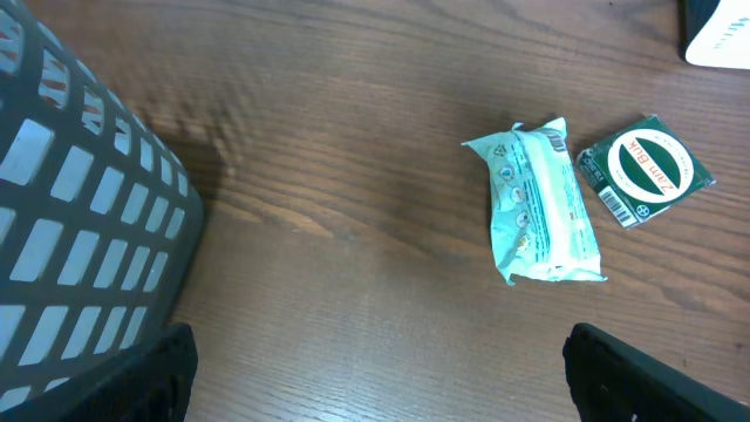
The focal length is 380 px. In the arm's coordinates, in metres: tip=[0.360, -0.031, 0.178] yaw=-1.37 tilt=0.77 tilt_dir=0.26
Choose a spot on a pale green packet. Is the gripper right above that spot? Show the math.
Pale green packet: pixel (545, 250)
Going straight down, the gripper lands at: (392, 339)
Offset right in the image ≈ 0.101 m
Offset up in the image ≈ 0.056 m
Image right, in the arm's axes = (cos(yaw), sin(yaw)) = (cos(-1.37), sin(-1.37)) = (0.199, -0.980)
Image up, in the arm's axes = (-sin(yaw), cos(yaw)) = (0.980, 0.199)
Move = offset right · image right + offset up · image up = 0.101 · (0.199, -0.980) + 0.056 · (0.980, 0.199) = (0.075, -0.088) m
Target = tip + move = (0.360, -0.031) + (0.075, -0.088) = (0.435, -0.119) m
Length of the move = √(0.075² + (-0.088)²) = 0.116 m
Lined up (within 0.02 m)? 0.116 ≥ 0.02, so no
